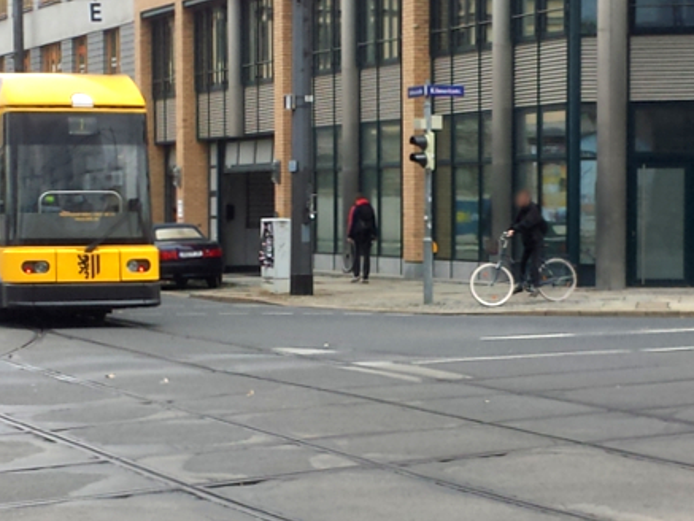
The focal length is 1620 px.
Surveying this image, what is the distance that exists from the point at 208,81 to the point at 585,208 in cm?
1657

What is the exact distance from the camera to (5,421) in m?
12.2

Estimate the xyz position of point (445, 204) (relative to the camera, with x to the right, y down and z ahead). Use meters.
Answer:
(2.02, -1.16, 33.58)

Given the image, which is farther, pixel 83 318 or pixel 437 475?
pixel 83 318

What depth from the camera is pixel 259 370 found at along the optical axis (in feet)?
52.3

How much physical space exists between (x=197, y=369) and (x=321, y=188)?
894 inches

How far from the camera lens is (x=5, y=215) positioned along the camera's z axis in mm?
20929

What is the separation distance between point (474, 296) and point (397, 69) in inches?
400

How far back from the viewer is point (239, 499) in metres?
8.93

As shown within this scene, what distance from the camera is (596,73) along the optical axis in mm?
29227

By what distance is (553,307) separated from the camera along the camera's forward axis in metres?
25.2

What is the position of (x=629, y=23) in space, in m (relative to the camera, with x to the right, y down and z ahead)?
(5.01, -4.21, 29.24)

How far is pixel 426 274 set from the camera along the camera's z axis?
26489mm

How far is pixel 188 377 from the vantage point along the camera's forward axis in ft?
50.2

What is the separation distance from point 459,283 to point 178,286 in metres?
5.90

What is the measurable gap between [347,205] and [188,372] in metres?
21.3

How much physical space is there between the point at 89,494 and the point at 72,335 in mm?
11453

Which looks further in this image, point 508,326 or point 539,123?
point 539,123

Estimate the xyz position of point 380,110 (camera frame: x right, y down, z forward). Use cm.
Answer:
(73, -330, 3584)

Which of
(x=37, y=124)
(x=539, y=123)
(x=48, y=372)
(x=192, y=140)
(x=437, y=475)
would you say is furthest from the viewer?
(x=192, y=140)

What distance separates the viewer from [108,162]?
2139cm

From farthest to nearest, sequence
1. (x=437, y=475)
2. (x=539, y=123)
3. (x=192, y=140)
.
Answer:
(x=192, y=140), (x=539, y=123), (x=437, y=475)

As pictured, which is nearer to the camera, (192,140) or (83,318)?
(83,318)
